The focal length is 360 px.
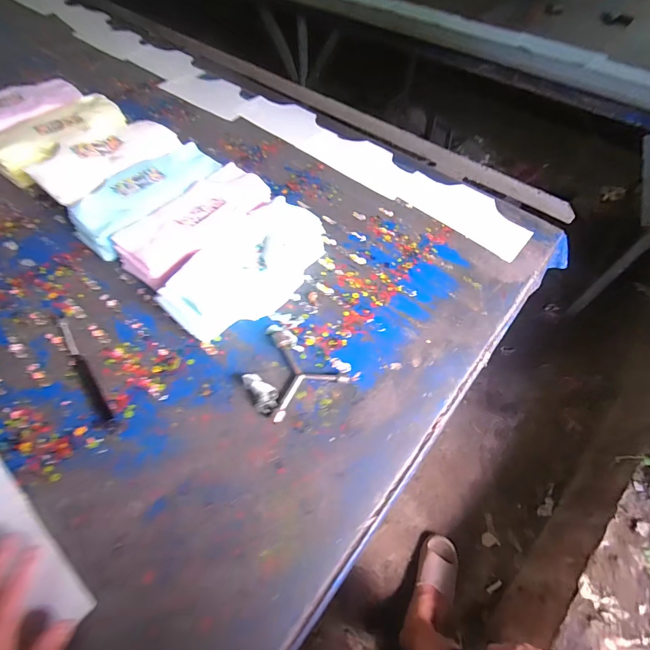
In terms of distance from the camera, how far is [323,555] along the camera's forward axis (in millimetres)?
450

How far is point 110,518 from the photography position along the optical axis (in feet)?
1.497

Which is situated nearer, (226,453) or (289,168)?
(226,453)

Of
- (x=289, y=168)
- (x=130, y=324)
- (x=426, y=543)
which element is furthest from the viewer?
(x=426, y=543)

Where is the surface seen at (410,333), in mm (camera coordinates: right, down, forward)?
(149, 14, 617)

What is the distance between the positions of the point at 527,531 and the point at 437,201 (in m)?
1.189

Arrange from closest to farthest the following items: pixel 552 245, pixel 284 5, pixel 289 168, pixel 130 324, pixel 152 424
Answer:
pixel 152 424 → pixel 130 324 → pixel 552 245 → pixel 289 168 → pixel 284 5

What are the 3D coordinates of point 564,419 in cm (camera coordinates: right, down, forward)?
(97.8, 38.5, 144.8)

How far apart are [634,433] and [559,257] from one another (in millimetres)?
946

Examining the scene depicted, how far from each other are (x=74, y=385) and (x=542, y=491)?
1.472 metres

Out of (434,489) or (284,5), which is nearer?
(434,489)

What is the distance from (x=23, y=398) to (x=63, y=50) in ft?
3.953

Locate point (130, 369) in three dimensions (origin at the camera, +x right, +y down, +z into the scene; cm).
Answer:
(-30.6, 7.0, 56.3)

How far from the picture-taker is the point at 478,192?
0.812m

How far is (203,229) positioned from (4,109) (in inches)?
23.98

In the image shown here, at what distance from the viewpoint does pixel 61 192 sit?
68.9 centimetres

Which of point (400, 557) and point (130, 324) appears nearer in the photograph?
point (130, 324)

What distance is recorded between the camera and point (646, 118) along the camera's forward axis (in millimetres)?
1077

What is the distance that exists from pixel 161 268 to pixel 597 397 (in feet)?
5.558

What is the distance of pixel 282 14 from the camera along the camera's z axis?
1.552 m

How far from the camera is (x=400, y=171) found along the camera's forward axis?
2.758 feet

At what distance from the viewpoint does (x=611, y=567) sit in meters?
0.883

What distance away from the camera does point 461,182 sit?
2.775ft
